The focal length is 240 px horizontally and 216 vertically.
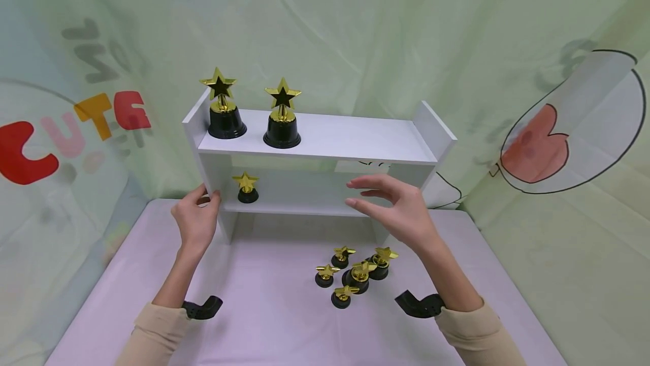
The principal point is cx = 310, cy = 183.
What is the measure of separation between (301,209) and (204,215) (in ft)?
0.714

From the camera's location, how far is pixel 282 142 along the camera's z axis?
0.414m

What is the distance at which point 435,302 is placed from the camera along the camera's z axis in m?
0.341

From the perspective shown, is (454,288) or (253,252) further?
(253,252)

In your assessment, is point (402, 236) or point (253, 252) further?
point (253, 252)

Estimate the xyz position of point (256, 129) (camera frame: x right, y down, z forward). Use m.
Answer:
(-0.097, -0.108, 0.439)

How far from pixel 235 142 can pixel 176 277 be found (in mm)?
257

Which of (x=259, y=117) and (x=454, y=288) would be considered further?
(x=259, y=117)

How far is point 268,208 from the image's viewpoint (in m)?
0.550

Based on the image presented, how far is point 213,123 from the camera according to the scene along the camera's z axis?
1.352ft

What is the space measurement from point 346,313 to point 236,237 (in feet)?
1.155

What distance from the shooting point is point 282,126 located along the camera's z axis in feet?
1.294

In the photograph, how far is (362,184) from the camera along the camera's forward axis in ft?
1.190

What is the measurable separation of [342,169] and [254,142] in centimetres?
31.8

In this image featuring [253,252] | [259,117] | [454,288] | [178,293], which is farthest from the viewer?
[253,252]

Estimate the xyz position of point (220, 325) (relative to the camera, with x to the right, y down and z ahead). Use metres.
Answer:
(-0.184, 0.322, 0.498)

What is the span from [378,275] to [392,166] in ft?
1.012

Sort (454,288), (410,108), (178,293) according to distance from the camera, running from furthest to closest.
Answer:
(410,108) > (178,293) > (454,288)

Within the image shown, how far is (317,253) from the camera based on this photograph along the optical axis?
2.129ft

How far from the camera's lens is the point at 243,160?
2.036 ft

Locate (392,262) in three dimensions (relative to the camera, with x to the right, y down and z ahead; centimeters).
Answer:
(21.5, 22.5, 62.9)

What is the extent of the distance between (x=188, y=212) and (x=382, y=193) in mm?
327

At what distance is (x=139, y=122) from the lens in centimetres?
57.9
